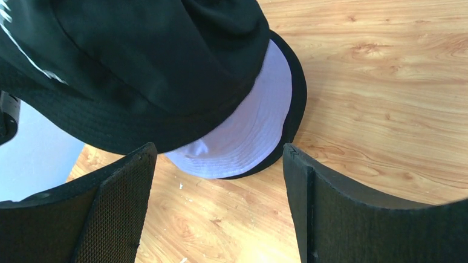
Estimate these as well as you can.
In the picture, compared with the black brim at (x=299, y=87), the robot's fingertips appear lower.
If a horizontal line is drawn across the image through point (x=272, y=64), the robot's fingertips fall below it.
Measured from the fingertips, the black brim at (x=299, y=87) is 23.8 cm away.
